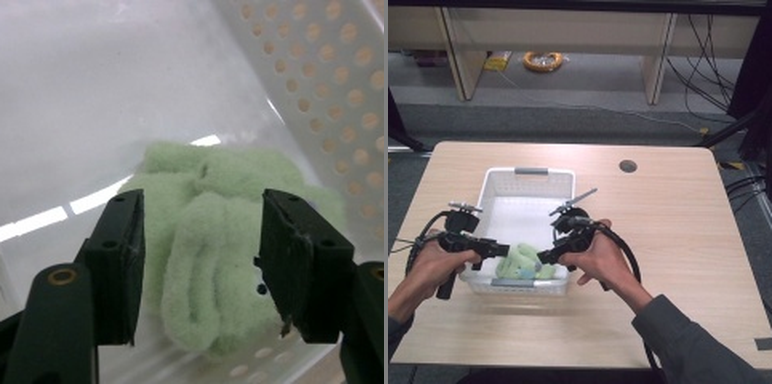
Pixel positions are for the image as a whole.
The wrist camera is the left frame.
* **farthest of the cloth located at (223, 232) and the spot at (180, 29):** spot at (180, 29)
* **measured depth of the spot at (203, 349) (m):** 0.143
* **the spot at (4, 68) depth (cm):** 18.1
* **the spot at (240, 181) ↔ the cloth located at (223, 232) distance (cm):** 3.0
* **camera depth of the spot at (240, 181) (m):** 0.163
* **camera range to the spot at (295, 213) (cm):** 8.7
